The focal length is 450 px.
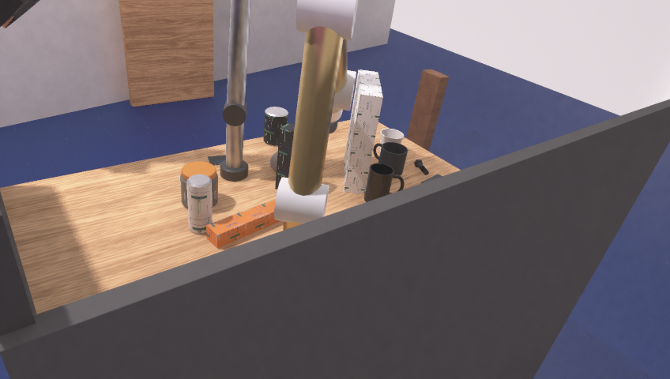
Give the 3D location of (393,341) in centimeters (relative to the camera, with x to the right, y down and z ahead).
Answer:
(7.8, 20.5, 61.1)

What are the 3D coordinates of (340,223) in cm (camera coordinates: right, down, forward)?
(0.5, 3.1, 41.2)

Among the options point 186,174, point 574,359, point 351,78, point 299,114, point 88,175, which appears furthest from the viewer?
point 574,359

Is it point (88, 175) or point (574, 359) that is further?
point (574, 359)

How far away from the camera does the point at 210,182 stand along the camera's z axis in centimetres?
99.9

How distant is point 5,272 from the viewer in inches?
9.97

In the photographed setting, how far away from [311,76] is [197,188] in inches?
14.62

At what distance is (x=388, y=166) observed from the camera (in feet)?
4.089

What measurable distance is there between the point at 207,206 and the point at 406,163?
0.718m

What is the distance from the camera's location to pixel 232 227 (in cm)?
102.5

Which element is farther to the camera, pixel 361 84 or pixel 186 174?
pixel 361 84

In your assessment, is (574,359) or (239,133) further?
(574,359)

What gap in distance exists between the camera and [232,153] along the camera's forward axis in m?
1.227

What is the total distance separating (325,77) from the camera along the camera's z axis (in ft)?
2.613

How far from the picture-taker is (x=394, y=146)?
4.710 ft

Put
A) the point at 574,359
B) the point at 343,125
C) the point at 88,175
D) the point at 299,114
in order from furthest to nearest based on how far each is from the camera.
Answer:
the point at 574,359 → the point at 343,125 → the point at 88,175 → the point at 299,114

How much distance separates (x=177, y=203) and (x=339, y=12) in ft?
2.138

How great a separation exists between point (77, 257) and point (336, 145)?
0.855 metres

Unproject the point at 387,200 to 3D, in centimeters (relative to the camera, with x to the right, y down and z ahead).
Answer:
(5.3, 1.1, 45.7)

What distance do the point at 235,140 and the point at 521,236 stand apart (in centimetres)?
77.1

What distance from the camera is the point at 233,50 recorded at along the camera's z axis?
3.553 ft

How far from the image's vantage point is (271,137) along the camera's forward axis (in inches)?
57.11

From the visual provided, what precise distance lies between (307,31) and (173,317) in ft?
1.922
